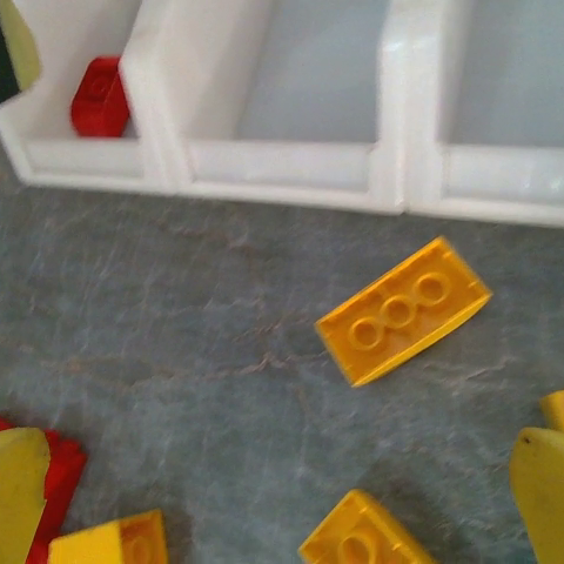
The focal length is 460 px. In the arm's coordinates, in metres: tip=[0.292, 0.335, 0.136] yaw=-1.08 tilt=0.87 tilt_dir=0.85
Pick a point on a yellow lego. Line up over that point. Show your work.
Yellow lego: pixel (361, 536)
Spot straight below the gripper: (386, 447)
Error right in the picture: about -0.008 m
Error up in the picture: about -0.032 m
Picture right, in the arm's axes = (cos(yaw), sin(yaw)) = (cos(-1.08), sin(-1.08)) = (0.471, -0.882)
Picture up, in the arm's axes = (-sin(yaw), cos(yaw)) = (0.882, 0.471)
Move = error right * picture right + error up * picture up = -0.008 * (0.471, -0.882) + (-0.032) * (0.882, 0.471) = (-0.032, -0.008) m
New position = tip + move = (0.292, 0.335) + (-0.032, -0.008) = (0.260, 0.327) m
Length of the move = sqrt((-0.032)^2 + (-0.008)^2) = 0.033 m
Lined up to begin with (within 0.02 m)? 0.033 >= 0.02, so no
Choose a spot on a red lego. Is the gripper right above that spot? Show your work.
Red lego: pixel (101, 98)
Spot straight below the gripper: (386, 447)
Error right in the picture: about -0.160 m
Error up in the picture: about 0.210 m
Picture right, in the arm's axes = (cos(yaw), sin(yaw)) = (cos(-1.08), sin(-1.08)) = (0.471, -0.882)
Picture up, in the arm's axes = (-sin(yaw), cos(yaw)) = (0.882, 0.471)
Move = error right * picture right + error up * picture up = -0.160 * (0.471, -0.882) + 0.210 * (0.882, 0.471) = (0.110, 0.240) m
New position = tip + move = (0.292, 0.335) + (0.110, 0.240) = (0.402, 0.575) m
Length of the move = sqrt(0.110^2 + 0.240^2) = 0.264 m
Lined up (within 0.02 m)? 0.264 >= 0.02, so no
